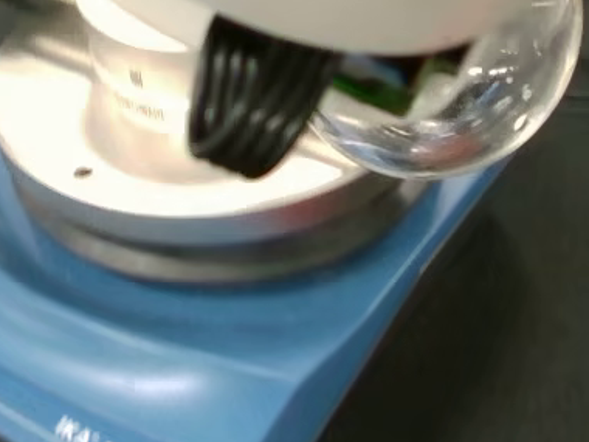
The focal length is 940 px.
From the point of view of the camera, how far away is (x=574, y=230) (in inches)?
14.46

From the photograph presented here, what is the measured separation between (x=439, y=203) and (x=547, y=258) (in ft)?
0.260

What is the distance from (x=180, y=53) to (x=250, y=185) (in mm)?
40

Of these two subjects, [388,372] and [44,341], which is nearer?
[44,341]

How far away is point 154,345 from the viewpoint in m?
0.261

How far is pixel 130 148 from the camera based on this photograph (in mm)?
273

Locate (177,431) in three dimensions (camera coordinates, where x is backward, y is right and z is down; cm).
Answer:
(-24.4, -3.0, 5.5)

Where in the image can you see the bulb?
[467, 95]

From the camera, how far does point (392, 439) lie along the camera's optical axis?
304 millimetres

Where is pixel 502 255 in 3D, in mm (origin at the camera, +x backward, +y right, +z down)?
(-361, 80, 13)

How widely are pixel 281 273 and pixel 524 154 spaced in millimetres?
174

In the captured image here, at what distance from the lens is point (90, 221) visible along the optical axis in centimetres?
26.4

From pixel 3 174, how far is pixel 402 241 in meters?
0.133

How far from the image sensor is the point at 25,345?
0.267 m

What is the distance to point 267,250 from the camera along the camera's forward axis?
0.266m

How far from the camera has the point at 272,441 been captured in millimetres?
243

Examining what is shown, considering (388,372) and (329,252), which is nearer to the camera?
(329,252)

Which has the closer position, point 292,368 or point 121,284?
point 292,368
